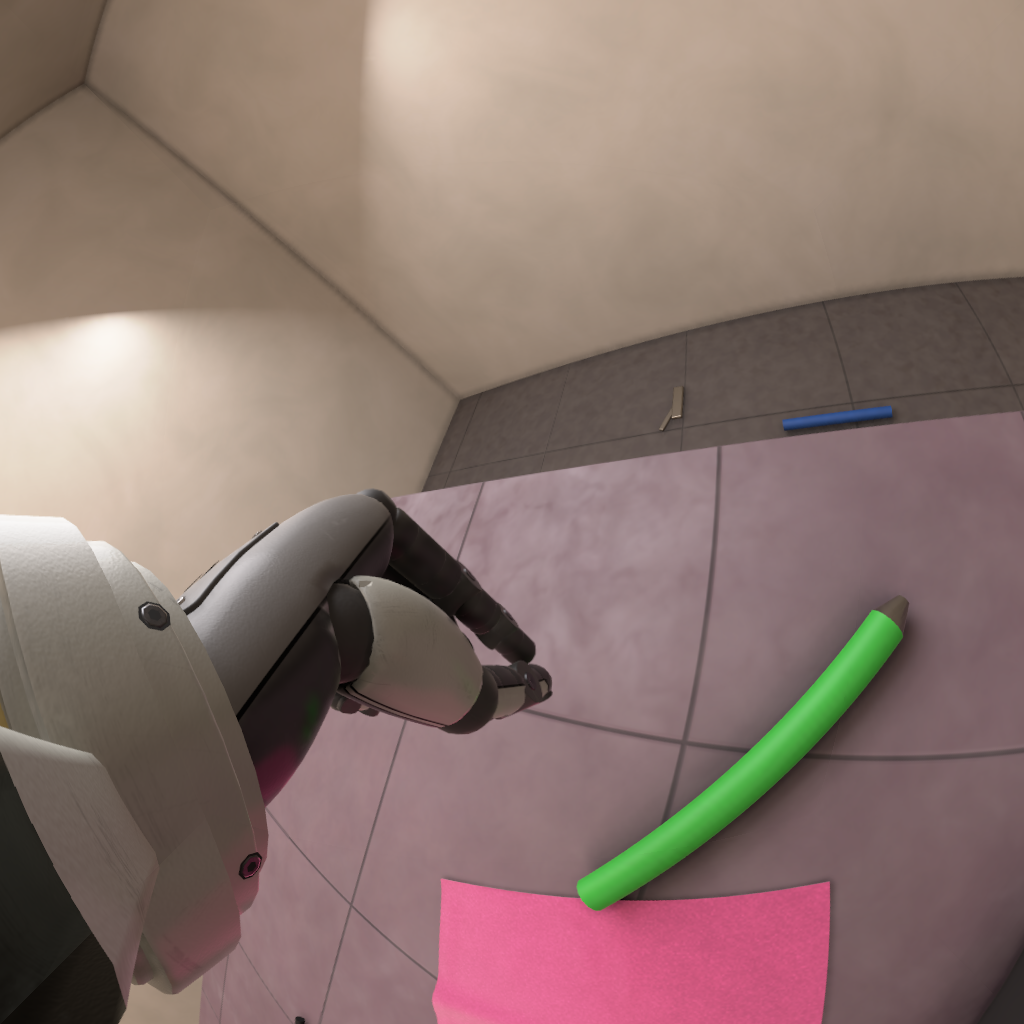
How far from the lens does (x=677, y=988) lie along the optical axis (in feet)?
0.389

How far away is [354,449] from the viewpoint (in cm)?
168.2

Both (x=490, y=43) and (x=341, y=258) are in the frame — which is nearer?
(x=490, y=43)

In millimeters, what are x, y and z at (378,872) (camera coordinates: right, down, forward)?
(-105, 284, 260)

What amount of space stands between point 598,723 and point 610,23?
4.328 ft

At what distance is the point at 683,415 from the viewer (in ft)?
4.054

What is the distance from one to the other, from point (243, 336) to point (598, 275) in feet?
4.141

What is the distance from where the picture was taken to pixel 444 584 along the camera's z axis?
0.131 m

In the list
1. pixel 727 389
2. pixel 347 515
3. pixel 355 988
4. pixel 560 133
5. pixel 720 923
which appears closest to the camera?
pixel 347 515

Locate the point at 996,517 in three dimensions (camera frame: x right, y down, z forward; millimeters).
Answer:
(255, 3, 135)

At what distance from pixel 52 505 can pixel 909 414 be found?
7.653 feet

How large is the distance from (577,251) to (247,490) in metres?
1.348

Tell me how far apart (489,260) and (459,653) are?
1560 mm

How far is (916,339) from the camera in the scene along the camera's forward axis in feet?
2.654

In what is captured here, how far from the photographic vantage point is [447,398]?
6.831 ft

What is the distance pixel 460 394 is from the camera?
210.6 cm

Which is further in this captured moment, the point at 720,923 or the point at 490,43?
the point at 490,43

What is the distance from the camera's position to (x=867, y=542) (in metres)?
0.185

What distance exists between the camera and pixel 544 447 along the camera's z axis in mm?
1557

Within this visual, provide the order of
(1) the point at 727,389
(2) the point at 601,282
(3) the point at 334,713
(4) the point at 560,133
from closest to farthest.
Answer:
1. (3) the point at 334,713
2. (4) the point at 560,133
3. (1) the point at 727,389
4. (2) the point at 601,282

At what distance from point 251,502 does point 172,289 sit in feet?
2.729

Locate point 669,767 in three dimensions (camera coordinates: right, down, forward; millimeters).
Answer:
(83, 134, 198)

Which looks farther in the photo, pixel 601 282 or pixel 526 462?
pixel 526 462
